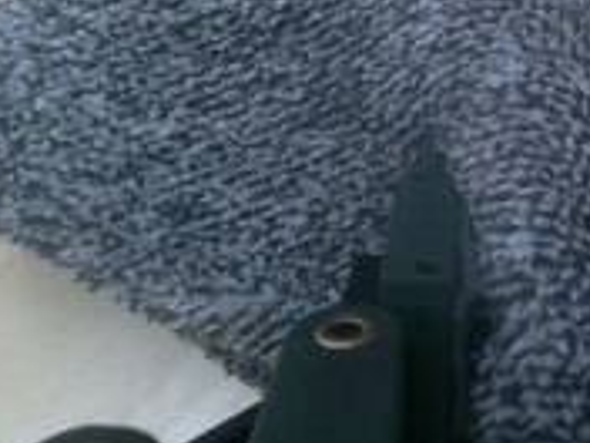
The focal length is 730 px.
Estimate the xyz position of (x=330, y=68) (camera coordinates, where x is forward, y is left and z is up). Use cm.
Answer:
(9.2, -0.5, 1.9)

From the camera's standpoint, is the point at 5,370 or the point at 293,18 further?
the point at 5,370

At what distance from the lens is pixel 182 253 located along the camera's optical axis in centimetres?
9.4

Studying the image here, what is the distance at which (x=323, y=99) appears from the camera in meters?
0.092

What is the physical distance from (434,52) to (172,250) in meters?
0.040

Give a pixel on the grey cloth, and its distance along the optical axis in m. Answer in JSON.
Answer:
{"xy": [300, 55], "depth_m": 0.093}

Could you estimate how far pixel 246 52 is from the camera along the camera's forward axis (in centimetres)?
9.4

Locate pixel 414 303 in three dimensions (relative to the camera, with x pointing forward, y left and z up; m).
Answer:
(0.071, -0.012, -0.008)

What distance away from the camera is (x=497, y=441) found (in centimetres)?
7.1

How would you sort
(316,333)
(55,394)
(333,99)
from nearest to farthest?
(316,333)
(333,99)
(55,394)

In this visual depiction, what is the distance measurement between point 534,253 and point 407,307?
0.64 inches

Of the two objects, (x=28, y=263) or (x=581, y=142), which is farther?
(x=28, y=263)

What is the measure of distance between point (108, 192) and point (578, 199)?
2.25 inches

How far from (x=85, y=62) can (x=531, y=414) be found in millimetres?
69

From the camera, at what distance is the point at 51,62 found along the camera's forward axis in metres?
0.099

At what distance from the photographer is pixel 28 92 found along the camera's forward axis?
0.099m

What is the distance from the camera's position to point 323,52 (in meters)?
0.092

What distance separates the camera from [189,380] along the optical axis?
13.2 cm
